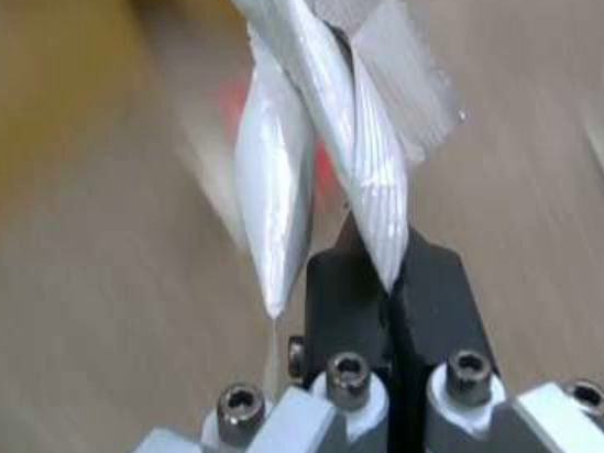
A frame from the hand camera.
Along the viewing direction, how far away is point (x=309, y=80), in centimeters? About 11.9 centimeters from the camera.
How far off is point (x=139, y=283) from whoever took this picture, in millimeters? The depth is 522 millimeters.
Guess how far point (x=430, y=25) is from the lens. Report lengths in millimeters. The camera is 632 millimeters from point (x=430, y=25).
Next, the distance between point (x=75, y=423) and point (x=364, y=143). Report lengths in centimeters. Roughly 41.7 centimeters.
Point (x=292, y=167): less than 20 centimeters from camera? Yes.
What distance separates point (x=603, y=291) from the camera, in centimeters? The camera is 38.3 centimeters from point (x=603, y=291).
